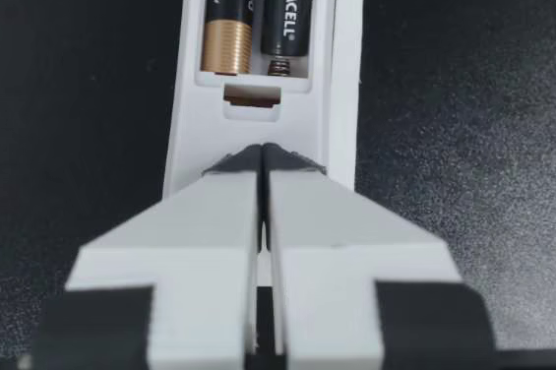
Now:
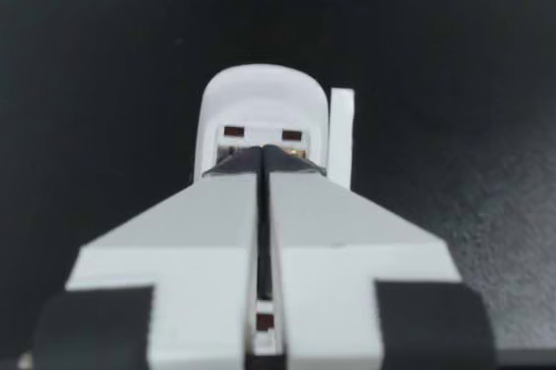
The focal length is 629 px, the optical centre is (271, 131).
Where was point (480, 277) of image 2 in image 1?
[510, 68]
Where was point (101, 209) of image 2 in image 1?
out of view
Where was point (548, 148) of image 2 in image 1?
out of view
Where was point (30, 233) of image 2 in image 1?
[3, 17]
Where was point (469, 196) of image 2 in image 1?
out of view
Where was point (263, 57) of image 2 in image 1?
out of view
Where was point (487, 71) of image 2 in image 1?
out of view
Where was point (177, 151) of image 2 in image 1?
out of view
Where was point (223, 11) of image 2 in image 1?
out of view
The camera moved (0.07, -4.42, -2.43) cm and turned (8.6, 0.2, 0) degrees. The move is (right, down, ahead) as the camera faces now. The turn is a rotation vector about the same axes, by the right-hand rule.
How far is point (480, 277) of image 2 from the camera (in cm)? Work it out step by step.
Match in image 1: (510, 68)
Lens distortion: small
With the camera's turn undone = (510, 68) rotated by (-8.6, -0.2, 0) degrees = (507, 163)
Parallax in y = 163 - 277 = -114 px
Pixels from centre = 163 - 131 = 32 px
Depth = (focal length * move down - pixels from centre * move ahead) / parallax = (629 * (-4.42) - 32 * (-2.43)) / (-114) = (-2780.18 - (-77.76)) / (-114) = -2702.42 / (-114) = 23.7 cm
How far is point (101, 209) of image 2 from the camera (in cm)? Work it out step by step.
Match in image 1: out of view, so can't triangulate
Depth ≈ 23.5 cm
